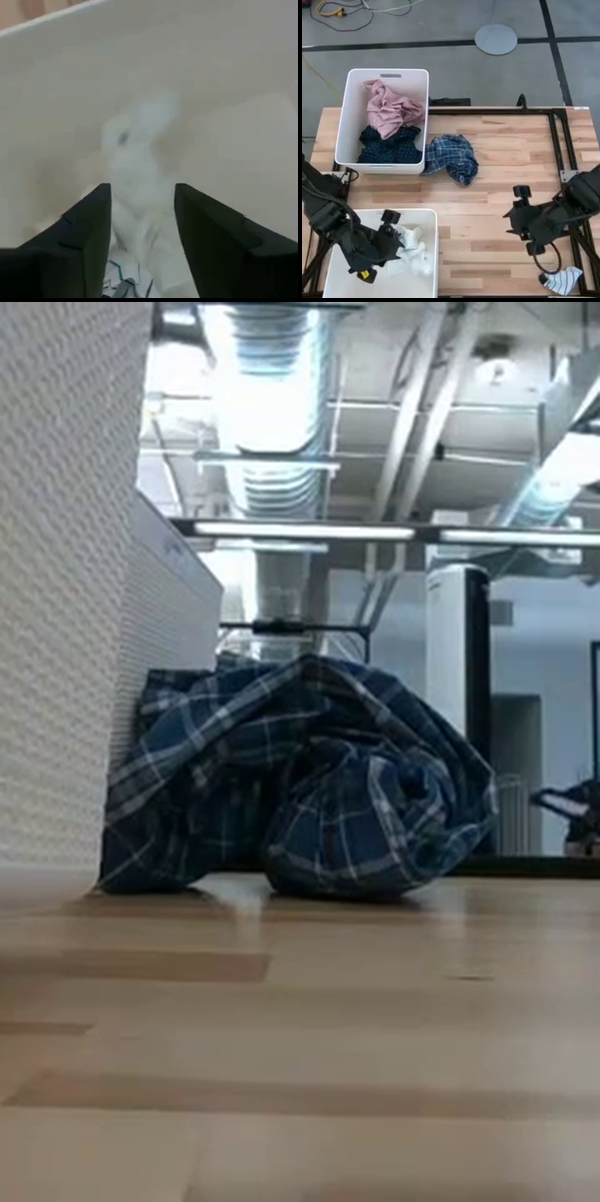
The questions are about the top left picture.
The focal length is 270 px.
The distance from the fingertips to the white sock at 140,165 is 19.4 centimetres.
